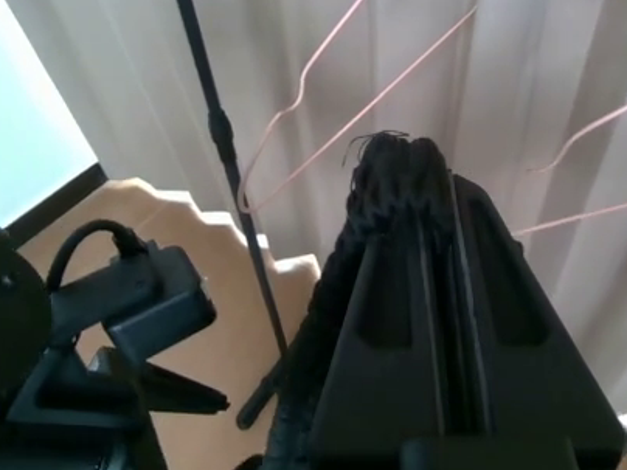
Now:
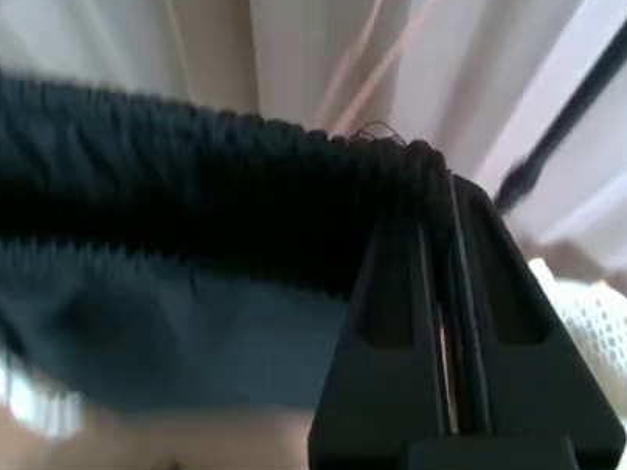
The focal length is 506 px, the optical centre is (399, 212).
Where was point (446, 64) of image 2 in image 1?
[620, 235]
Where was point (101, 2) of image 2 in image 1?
[322, 163]
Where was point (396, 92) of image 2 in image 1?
[569, 257]
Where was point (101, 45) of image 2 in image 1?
[311, 196]
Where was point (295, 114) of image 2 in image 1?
hidden
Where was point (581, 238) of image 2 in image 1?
out of view
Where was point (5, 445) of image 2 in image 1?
out of view
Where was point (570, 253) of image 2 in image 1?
out of view
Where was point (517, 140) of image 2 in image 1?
out of view
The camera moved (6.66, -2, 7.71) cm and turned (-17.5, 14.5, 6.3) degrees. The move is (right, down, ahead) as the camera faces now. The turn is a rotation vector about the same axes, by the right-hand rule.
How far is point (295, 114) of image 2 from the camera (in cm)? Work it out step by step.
Same point in image 1: hidden, so can't triangulate
Depth: about 94.9 cm
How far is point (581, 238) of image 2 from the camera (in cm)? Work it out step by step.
Same point in image 1: out of view, so can't triangulate
Depth: about 117.3 cm
